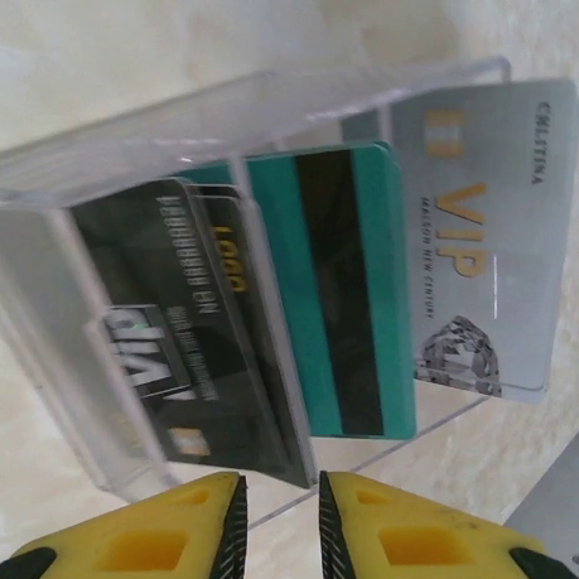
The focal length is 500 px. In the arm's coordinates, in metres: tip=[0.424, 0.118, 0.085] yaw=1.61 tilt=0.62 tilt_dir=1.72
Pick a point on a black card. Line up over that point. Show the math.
Black card: at (182, 341)
Where the gripper would land: (184, 395)
Offset right in the image ≈ 0.000 m
Offset up in the image ≈ 0.016 m
Image right, in the arm's axes = (cos(yaw), sin(yaw)) = (cos(1.61), sin(1.61)) = (-0.039, 0.999)
Image up, in the arm's axes = (-sin(yaw), cos(yaw)) = (-0.999, -0.039)
Move = offset right · image right + offset up · image up = 0.000 · (-0.039, 0.999) + 0.016 · (-0.999, -0.039) = (-0.016, -0.001) m
Goal = tip + move = (0.424, 0.118) + (-0.016, -0.001) = (0.408, 0.117) m
Distance to move = √((-0.016)² + (-0.001)²) = 0.016 m
Lined up before moving (within 0.02 m)? 0.016 < 0.02, so yes
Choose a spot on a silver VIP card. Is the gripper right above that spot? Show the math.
Silver VIP card: at (485, 239)
Where the gripper would land: (184, 395)
Offset right in the image ≈ 0.072 m
Offset up in the image ≈ 0.036 m
Image right, in the arm's axes = (cos(yaw), sin(yaw)) = (cos(1.61), sin(1.61)) = (-0.039, 0.999)
Image up, in the arm's axes = (-sin(yaw), cos(yaw)) = (-0.999, -0.039)
Move = offset right · image right + offset up · image up = 0.072 · (-0.039, 0.999) + 0.036 · (-0.999, -0.039) = (-0.039, 0.071) m
Goal = tip + move = (0.424, 0.118) + (-0.039, 0.071) = (0.385, 0.189) m
Distance to move = √((-0.039)² + 0.071²) = 0.081 m
Lined up (within 0.02 m)? 0.081 ≥ 0.02, so no
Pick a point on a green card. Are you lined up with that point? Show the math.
Green card: at (338, 289)
Where the gripper would land: (184, 395)
Offset right in the image ≈ 0.034 m
Offset up in the image ≈ 0.027 m
Image right, in the arm's axes = (cos(yaw), sin(yaw)) = (cos(1.61), sin(1.61)) = (-0.039, 0.999)
Image up, in the arm's axes = (-sin(yaw), cos(yaw)) = (-0.999, -0.039)
Move = offset right · image right + offset up · image up = 0.034 · (-0.039, 0.999) + 0.027 · (-0.999, -0.039) = (-0.028, 0.033) m
Goal = tip + move = (0.424, 0.118) + (-0.028, 0.033) = (0.396, 0.151) m
Distance to move = √((-0.028)² + 0.033²) = 0.043 m
Lined up (within 0.02 m)? 0.043 ≥ 0.02, so no
